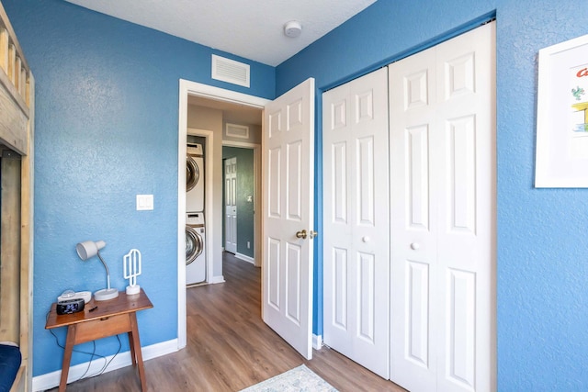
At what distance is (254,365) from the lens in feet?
6.61

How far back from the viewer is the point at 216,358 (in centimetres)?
211

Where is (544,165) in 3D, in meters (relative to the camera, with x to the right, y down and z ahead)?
(1.03, -0.12, 1.17)

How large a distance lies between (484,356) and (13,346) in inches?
88.2

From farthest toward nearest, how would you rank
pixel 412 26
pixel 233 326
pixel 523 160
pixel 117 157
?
pixel 233 326
pixel 117 157
pixel 412 26
pixel 523 160

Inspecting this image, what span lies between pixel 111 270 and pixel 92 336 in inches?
17.9

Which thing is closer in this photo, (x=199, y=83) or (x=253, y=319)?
(x=199, y=83)

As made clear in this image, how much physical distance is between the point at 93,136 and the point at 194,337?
5.77 ft

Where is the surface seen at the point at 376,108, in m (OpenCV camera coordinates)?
(0.54, -0.58, 1.88)

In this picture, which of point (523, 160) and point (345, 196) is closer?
point (523, 160)

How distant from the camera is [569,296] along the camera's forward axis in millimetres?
1122

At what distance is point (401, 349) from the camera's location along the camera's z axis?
1741 mm

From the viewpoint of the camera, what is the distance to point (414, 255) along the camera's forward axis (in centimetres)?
167

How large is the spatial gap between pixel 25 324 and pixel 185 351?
105 cm

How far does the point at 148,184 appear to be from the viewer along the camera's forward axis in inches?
83.6

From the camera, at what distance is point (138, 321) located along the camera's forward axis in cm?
209

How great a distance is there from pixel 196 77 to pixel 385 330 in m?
2.35

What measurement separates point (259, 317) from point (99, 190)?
1835mm

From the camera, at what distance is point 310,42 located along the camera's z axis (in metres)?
2.34

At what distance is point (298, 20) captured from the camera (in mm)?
2035

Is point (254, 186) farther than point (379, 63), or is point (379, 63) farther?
point (254, 186)

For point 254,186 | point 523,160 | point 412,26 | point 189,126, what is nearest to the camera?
point 523,160

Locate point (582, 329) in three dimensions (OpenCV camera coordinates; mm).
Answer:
(1105, 511, 1091)
